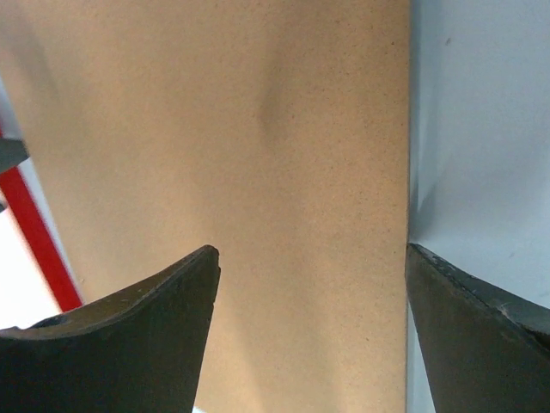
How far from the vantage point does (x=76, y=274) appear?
0.353 m

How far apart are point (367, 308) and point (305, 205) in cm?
5.7

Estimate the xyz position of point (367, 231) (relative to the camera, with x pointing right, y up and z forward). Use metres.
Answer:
(0.040, -0.011, 0.158)

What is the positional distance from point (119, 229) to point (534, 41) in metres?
0.266

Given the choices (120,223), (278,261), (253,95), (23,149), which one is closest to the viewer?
(253,95)

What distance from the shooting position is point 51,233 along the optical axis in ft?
1.152

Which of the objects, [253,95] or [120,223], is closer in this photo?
[253,95]

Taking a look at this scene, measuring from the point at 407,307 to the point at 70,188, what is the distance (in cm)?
26.3

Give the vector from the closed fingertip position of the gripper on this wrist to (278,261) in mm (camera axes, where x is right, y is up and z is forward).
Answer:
(-12, -11, 47)

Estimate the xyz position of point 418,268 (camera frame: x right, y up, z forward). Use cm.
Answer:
(4.9, -2.1, 12.2)

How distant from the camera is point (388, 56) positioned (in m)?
0.127

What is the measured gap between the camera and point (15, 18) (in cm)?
25.0

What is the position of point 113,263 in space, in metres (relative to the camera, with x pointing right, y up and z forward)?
(-0.127, -0.045, 0.305)

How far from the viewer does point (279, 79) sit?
0.156m

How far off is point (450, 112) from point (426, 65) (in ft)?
0.059

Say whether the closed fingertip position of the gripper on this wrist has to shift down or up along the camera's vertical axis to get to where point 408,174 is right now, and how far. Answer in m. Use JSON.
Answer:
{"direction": "up", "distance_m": 0.030}

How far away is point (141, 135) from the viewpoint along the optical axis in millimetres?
222

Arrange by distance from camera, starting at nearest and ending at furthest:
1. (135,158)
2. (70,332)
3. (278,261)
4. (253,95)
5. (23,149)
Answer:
(70,332)
(253,95)
(278,261)
(135,158)
(23,149)

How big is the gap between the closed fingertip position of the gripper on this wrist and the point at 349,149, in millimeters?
44

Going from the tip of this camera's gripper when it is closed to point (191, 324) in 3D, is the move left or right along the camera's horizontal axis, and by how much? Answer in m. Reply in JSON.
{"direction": "left", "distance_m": 0.040}

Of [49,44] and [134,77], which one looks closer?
[134,77]

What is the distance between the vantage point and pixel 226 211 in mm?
205

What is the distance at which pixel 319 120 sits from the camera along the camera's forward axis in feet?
0.498

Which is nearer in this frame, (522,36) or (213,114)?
(522,36)

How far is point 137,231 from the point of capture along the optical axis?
264 mm

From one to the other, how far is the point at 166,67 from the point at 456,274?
0.539ft

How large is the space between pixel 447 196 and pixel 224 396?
0.234 meters
